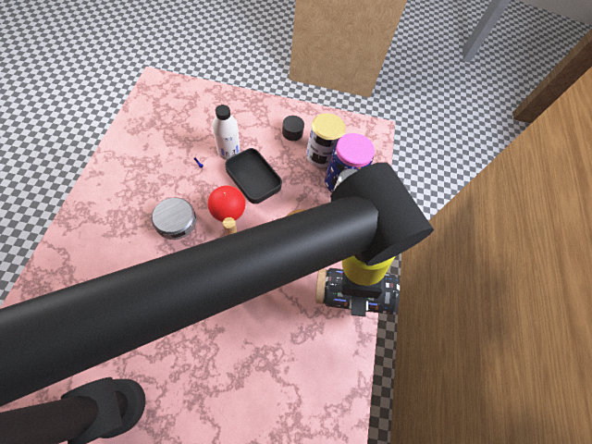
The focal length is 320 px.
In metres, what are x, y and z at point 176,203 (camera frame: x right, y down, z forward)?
(-0.247, -0.039, 0.665)

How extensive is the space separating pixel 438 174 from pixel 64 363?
1.845 metres

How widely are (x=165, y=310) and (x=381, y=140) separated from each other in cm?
76.2

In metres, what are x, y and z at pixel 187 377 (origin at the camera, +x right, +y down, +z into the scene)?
(-0.189, 0.271, 0.562)

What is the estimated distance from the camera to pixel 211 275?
19.5cm

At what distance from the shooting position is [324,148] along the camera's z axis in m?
0.710

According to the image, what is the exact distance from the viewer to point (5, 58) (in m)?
1.818

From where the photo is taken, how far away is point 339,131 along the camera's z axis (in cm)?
69.0

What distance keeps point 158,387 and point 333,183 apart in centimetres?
51.1

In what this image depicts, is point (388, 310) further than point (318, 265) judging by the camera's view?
Yes

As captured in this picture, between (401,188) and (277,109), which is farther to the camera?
(277,109)

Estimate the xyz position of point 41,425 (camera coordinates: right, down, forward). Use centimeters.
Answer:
(-27.1, 21.6, 34.3)

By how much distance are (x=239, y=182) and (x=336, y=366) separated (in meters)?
0.423

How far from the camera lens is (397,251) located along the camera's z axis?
27.8 cm

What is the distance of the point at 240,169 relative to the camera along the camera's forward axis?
0.753 metres

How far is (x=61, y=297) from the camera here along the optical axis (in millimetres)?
172

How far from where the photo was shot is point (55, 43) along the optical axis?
1.902 m

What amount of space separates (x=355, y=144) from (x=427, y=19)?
2.297 metres

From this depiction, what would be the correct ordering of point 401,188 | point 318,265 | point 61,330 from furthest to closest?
point 401,188 → point 318,265 → point 61,330

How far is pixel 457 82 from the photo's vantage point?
2079mm

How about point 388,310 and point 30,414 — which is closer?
point 30,414

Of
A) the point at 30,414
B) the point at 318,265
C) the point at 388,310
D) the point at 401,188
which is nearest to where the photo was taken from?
the point at 318,265

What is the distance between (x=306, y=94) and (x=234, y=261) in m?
1.879
